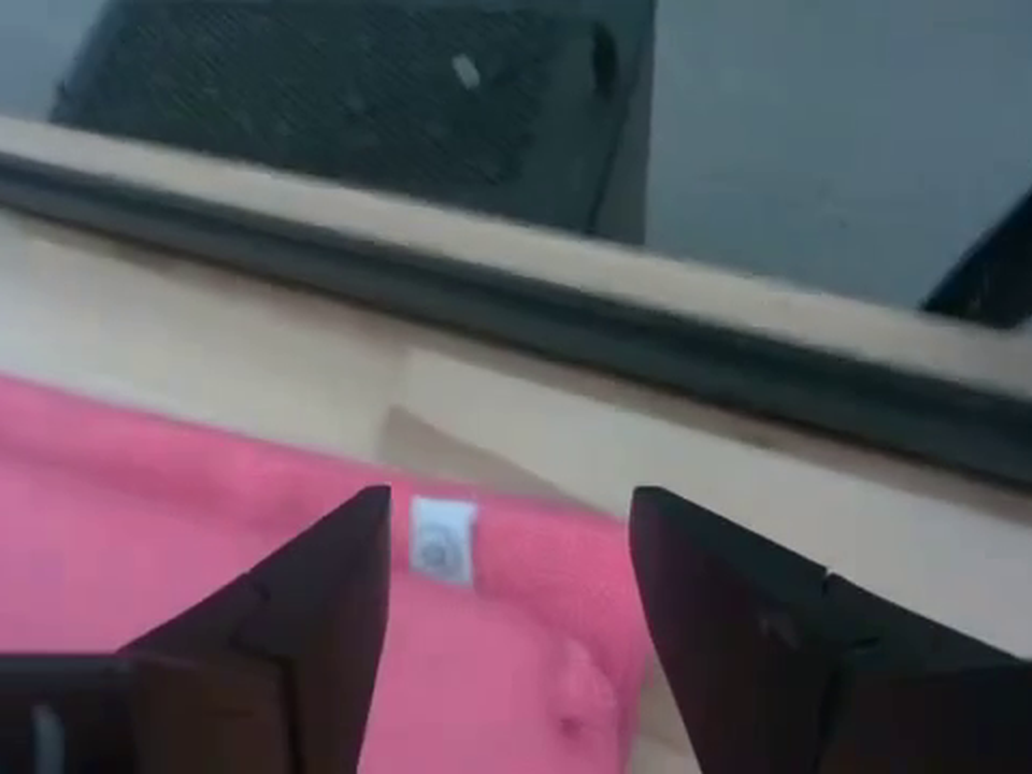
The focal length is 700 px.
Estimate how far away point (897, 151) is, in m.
1.087
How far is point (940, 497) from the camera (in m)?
0.190
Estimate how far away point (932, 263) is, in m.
1.019
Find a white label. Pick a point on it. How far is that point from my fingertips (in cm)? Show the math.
Where the fingertips would meet: at (513, 510), depth ≈ 10.9 cm
White label: at (441, 540), depth ≈ 21.8 cm
Forward = object depth - fingertip depth = 21.8 - 10.9 = 10.9 cm
Right of the fingertips ≈ -1.2 cm
Down from the fingertips ≈ 2.8 cm
Total distance = √(forward² + right² + down²) = √(10.9² + (-1.2)² + 2.8²) = 11.3 cm
